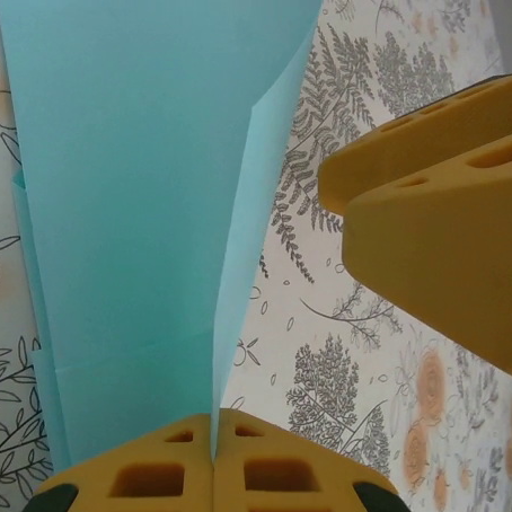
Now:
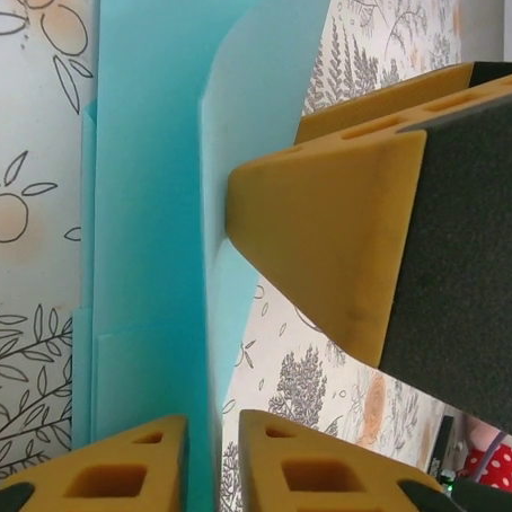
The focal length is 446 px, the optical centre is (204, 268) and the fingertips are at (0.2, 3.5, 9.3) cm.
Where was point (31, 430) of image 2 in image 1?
[30, 441]
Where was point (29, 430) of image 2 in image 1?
[29, 441]
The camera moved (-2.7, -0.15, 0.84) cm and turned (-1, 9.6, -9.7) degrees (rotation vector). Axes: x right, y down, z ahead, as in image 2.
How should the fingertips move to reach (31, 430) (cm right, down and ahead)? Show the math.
In image 1: (30, 441)
Lens distortion: small
Corrected for the turn = (30, 441) rotated by (1, -9.6, 9.7) degrees = (-91, 406)
Disparity in x = -91 - 31 = -122 px
Pixels from centre = -91 - 204 = -295 px
Depth = (focal length × move right - pixels from centre × move ahead) / disparity = (446 × (-2.7) - (-295) × 0.84) / (-122) = (-1204.2 - (-247.8)) / (-122) = -956.4 / (-122) = 7.8 cm
Right of the camera = (x - centre x) × depth / focal length = (31 - 204) × 7.8 / 446 = -3.0 cm
Down from the camera = (y - centre y) × depth / focal length = (430 - 268) × 7.8 / 446 = 2.8 cm
Offset = (right, down, depth) - fingertips = (-3.0, 2.8, 7.8) - (0.2, 3.5, 9.3) = (-3.2, -0.7, -1.5) cm
Between the fingers? maybe
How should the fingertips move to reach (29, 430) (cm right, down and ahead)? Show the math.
In image 1: (29, 441)
Lens distortion: small
Corrected for the turn = (29, 441) rotated by (1, -9.6, 9.7) degrees = (-92, 406)
Disparity in x = -92 - 29 = -121 px
Pixels from centre = -92 - 204 = -296 px
Depth = (focal length × move right - pixels from centre × move ahead) / disparity = (446 × (-2.7) - (-296) × 0.84) / (-121) = (-1204.2 - (-248.64)) / (-121) = -955.56 / (-121) = 7.9 cm
Right of the camera = (x - centre x) × depth / focal length = (29 - 204) × 7.9 / 446 = -3.1 cm
Down from the camera = (y - centre y) × depth / focal length = (430 - 268) × 7.9 / 446 = 2.9 cm
Offset = (right, down, depth) - fingertips = (-3.1, 2.9, 7.9) - (0.2, 3.5, 9.3) = (-3.3, -0.6, -1.4) cm
Between the fingers? maybe
